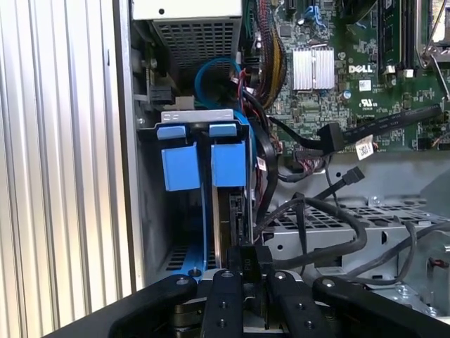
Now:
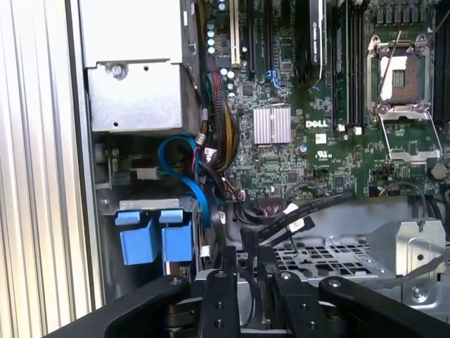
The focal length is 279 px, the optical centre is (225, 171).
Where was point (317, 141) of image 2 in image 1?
[361, 88]
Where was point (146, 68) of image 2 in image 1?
out of view
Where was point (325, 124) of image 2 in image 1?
[369, 70]
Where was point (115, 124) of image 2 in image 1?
[161, 11]
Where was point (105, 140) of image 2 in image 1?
[143, 48]
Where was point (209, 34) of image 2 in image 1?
out of view
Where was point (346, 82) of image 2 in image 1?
[399, 16]
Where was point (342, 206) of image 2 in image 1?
[388, 162]
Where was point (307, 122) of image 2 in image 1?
[350, 67]
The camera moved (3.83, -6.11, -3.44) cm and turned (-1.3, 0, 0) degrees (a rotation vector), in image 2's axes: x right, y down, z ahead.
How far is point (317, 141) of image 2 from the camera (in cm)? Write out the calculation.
Match in image 1: (361, 88)
Lens distortion: small
Corrected for the turn = (361, 88) rotated by (1.3, 0, 0) degrees = (362, 81)
Shift in y = 81 - 141 = -60 px
Pixels from centre = 81 - 171 = -90 px
Depth = (focal length · move down - pixels from centre · move ahead) / shift = (279 · (-6.11) - (-90) · (-3.44)) / (-60) = (-1704.69 - 309.6) / (-60) = -2014.29 / (-60) = 33.6 cm
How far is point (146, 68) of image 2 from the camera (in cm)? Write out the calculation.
Match in image 1: out of view, so can't triangulate
Estimated depth ≈ 18.7 cm
